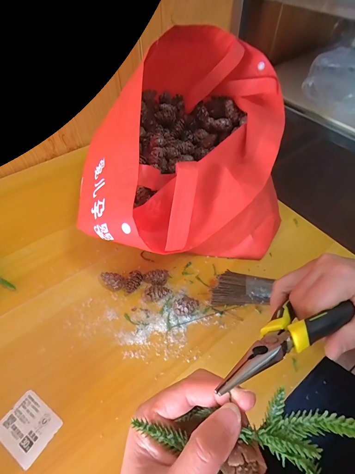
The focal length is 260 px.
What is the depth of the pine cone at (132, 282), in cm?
38.1
